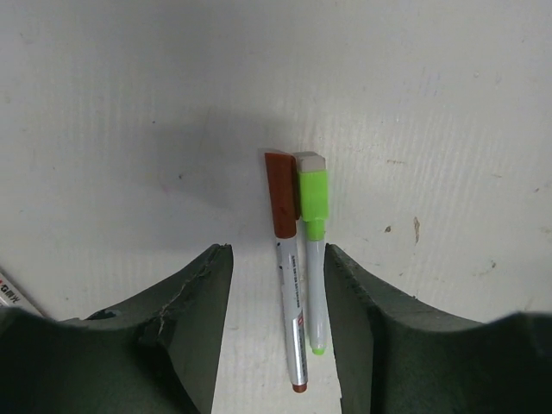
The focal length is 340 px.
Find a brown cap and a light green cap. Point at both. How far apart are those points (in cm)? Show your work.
Brown cap: at (280, 164), depth ≈ 15.3 cm
Light green cap: at (313, 181), depth ≈ 15.6 cm
Difference across the image ≈ 1.7 cm
Depth difference = 15.6 − 15.3 = 0.3 cm
Straight-line distance = √(difference across the image² + depth difference²) = √(1.7² + 0.3²) = 1.7 cm
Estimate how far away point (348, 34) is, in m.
0.149
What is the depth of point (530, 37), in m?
0.158
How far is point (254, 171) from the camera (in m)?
0.163
